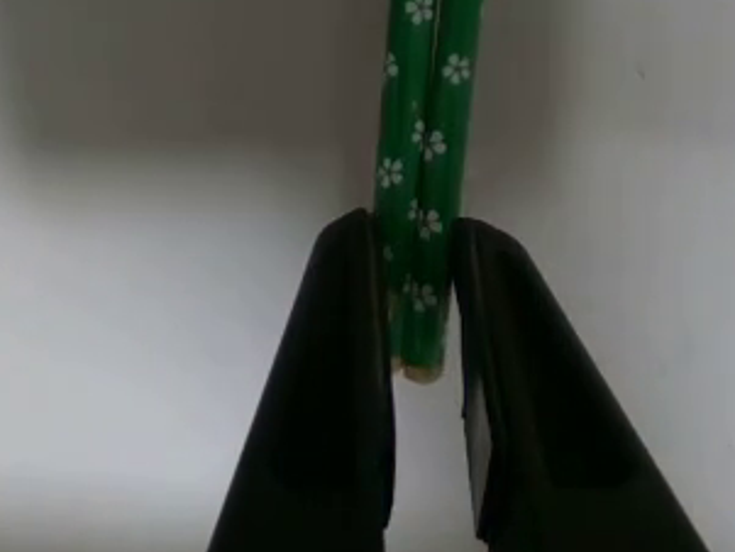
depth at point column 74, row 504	17.3 cm
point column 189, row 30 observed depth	13.4 cm
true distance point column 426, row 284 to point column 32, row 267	7.4 cm
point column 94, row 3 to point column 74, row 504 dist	10.5 cm
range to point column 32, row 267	14.8 cm
